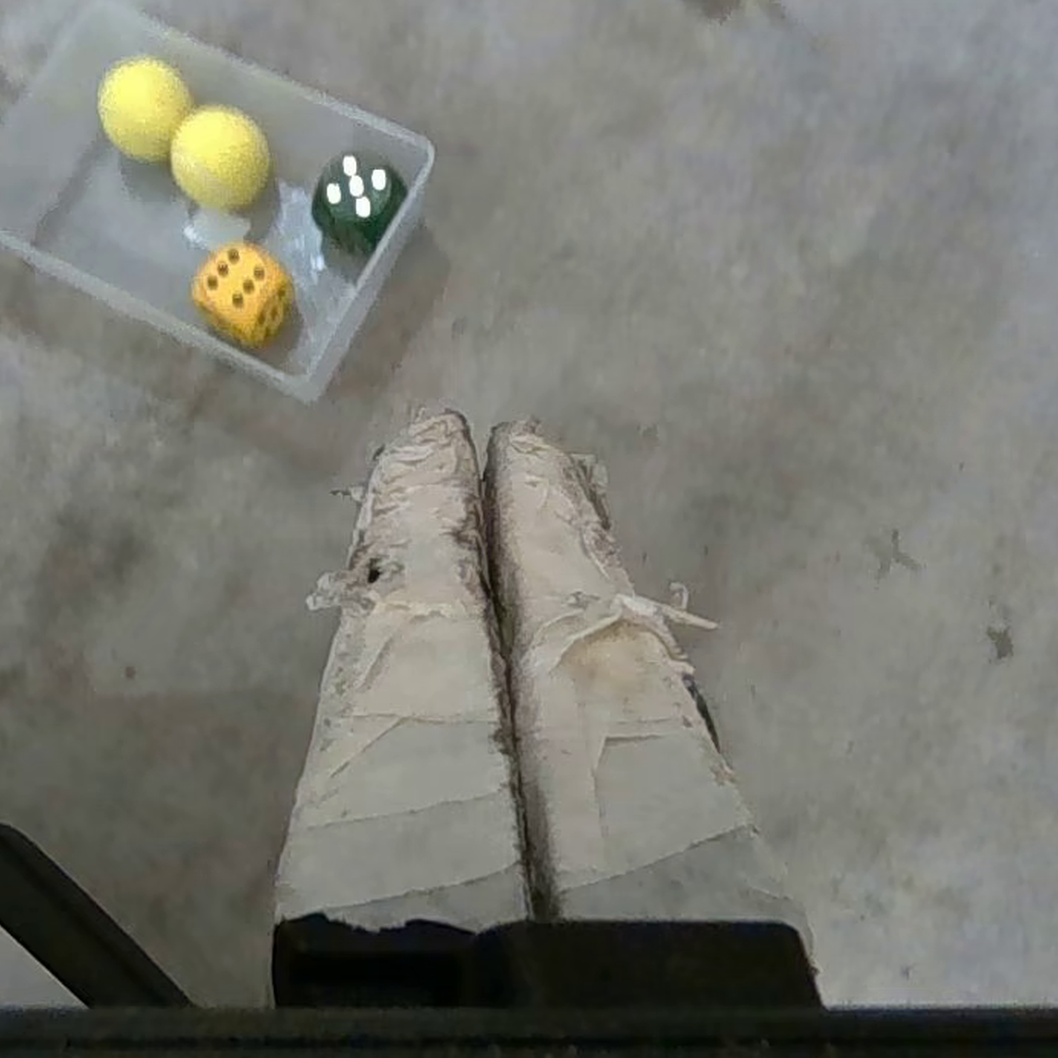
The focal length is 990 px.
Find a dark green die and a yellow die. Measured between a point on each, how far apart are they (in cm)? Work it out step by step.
Dark green die: pixel (358, 199), depth: about 64.0 cm
Yellow die: pixel (245, 294), depth: about 63.5 cm
Gap in the image plane: about 9.6 cm
Depth gap = 64.0 - 63.5 = 0.5 cm
Straight-line distance = sqrt(gap in the image plane^2 + depth gap^2) = sqrt(9.6^2 + 0.5^2) = 9.6 cm
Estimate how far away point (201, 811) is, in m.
0.62
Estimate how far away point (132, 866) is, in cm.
61.9
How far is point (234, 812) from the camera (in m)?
0.62
